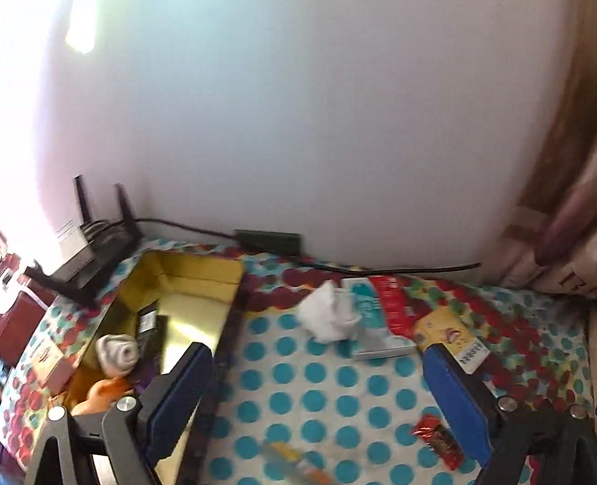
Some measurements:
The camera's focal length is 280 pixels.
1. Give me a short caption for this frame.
Gripper above a cluttered patterned cloth
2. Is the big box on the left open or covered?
It's open at the top, with items visible inside.
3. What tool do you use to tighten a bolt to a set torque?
A torque wrench
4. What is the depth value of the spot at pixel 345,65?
About 25 cm.
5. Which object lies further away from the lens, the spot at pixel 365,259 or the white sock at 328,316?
The spot at pixel 365,259.
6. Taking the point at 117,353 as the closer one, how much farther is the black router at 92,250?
About 15 cm.
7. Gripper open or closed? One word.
Open
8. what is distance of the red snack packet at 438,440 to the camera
About 20 cm.
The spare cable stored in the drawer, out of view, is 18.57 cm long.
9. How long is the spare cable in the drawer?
The spare cable is 18.57 cm long.
